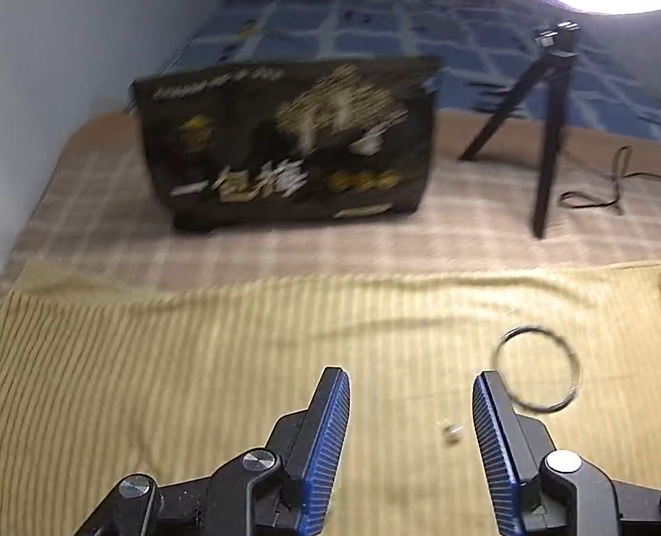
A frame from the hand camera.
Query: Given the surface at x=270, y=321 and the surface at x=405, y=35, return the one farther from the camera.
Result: the surface at x=405, y=35
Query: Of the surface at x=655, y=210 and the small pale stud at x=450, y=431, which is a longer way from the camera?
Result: the surface at x=655, y=210
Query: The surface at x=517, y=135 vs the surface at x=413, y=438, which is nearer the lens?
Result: the surface at x=413, y=438
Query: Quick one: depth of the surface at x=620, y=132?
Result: ~53.1 cm
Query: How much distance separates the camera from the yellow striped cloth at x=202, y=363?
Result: ~28.7 cm
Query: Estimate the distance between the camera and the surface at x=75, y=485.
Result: ~22.3 cm
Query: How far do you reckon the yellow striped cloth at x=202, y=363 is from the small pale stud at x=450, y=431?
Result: ~17.6 cm
